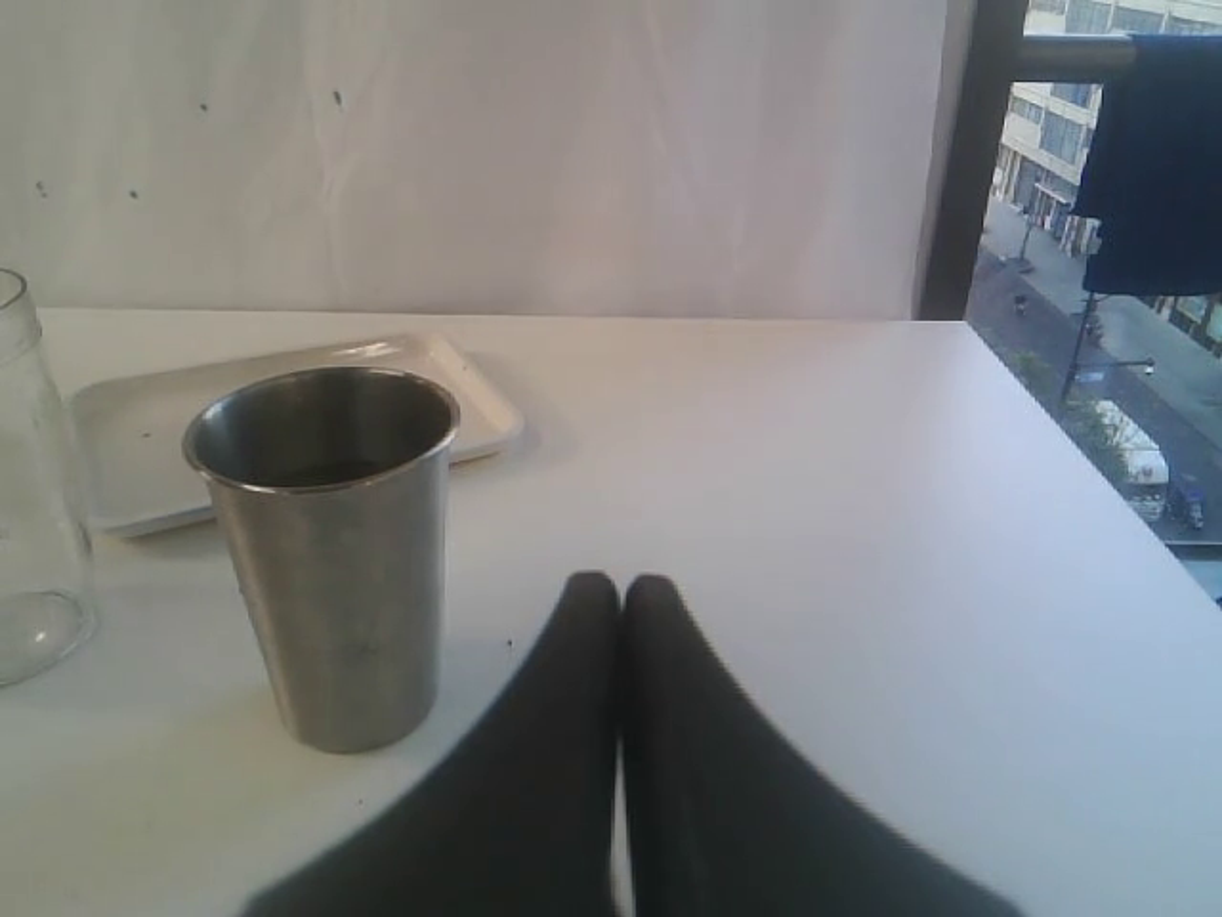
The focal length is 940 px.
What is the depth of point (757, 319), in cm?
76.1
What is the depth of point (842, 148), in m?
0.701
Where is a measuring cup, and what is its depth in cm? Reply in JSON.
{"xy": [344, 593], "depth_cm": 31.2}
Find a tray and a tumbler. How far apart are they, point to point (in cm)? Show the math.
Tray: at (134, 449), depth ≈ 55.2 cm
Tumbler: at (335, 554), depth ≈ 30.2 cm
Gap in the image plane ≈ 19.0 cm
Depth gap = 55.2 - 30.2 = 25.0 cm
Straight-line distance = √(gap in the image plane² + depth gap²) = √(19.0² + 25.0²) = 31.4 cm
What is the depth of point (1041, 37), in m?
1.130
